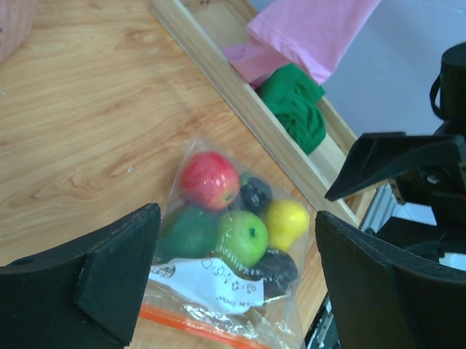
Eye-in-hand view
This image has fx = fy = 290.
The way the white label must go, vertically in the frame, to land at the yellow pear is up.
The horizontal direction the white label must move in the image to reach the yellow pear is right.
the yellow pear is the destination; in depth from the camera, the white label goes farther
